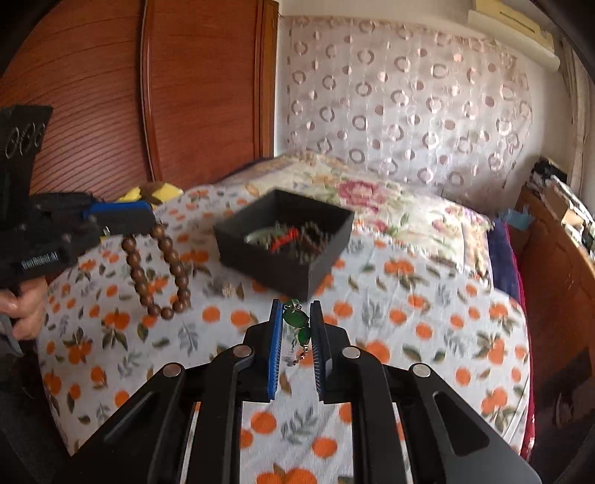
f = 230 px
What's the range from the camera to the spot at pixel <340, 190>?
Answer:
The spot at pixel <340, 190> lies at roughly 111.3 cm from the camera.
Is it the case that the spot at pixel <329, 364> lies farther from the camera than the spot at pixel <402, 122>? Answer yes or no.
Answer:
No.
the depth at the spot at pixel <339, 122>?
Answer:
From where the picture was taken, the spot at pixel <339, 122> is about 184.5 cm away.
